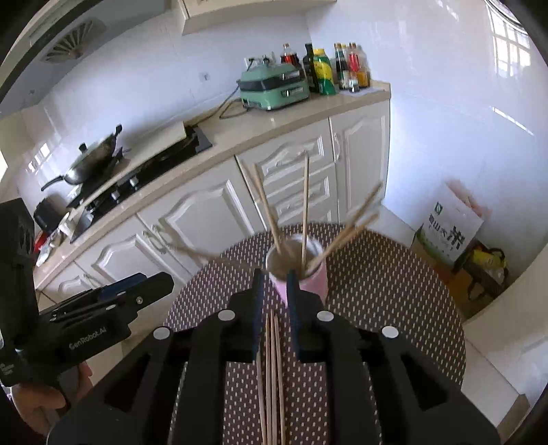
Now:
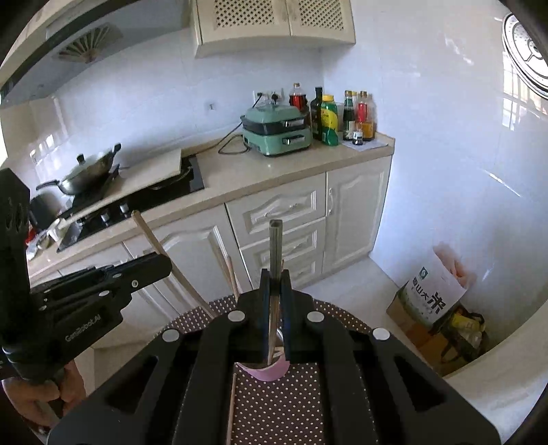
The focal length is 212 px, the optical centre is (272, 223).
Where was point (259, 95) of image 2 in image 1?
[251, 60]
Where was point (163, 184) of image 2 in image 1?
[170, 152]
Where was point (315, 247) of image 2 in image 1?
[328, 195]
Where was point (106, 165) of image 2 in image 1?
[109, 146]
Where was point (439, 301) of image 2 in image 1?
[458, 235]
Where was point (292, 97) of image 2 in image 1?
[283, 57]
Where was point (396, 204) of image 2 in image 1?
[401, 146]
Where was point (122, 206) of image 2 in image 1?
[131, 179]
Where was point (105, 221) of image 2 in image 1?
[116, 198]
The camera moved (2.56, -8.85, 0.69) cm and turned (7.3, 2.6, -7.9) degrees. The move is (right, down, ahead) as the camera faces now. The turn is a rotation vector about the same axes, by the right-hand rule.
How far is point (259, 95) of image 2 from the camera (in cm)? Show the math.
Match in image 1: (251, 60)
Lens distortion: too large to triangulate
Depth by eye: about 100.4 cm
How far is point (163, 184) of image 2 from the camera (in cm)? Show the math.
Match in image 1: (170, 152)
Lens distortion: too large to triangulate
Depth by eye: about 76.3 cm
